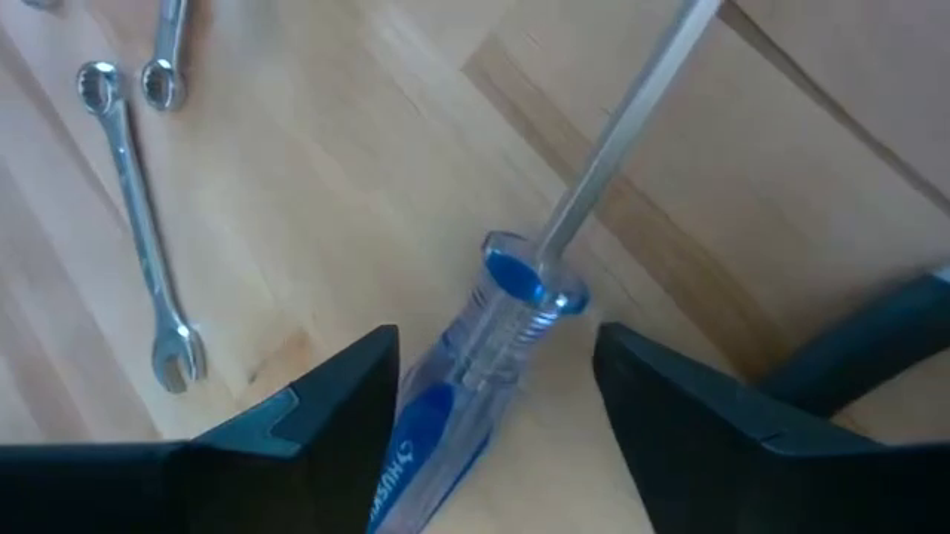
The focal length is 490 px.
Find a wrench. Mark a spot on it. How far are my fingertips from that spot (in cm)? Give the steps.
Where the fingertips would meet: at (520, 345), depth ~ 10.9 cm
Wrench: at (175, 349), depth ~ 14.0 cm
Ahead = object depth - fingertip depth = 14.0 - 10.9 = 3.1 cm
Right of the fingertips ~ -9.7 cm
Down from the fingertips ~ 0.7 cm
Distance = sqrt(ahead**2 + right**2 + down**2) = sqrt(3.1**2 + (-9.7)**2 + 0.7**2) = 10.2 cm
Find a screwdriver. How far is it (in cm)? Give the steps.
Position in the image: (456, 386)
Edge pixels: (488, 233), (588, 292)
Apparent size = sqrt((588 - 488)**2 + (292 - 233)**2) = 116 px
Real size ~ 2.2 cm
Distance from the camera = focal length * real size / apparent size = 490 * 2.2 / 116 = 9.3 cm
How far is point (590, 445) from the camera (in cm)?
9.5
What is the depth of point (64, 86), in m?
0.144
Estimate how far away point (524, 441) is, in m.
0.099
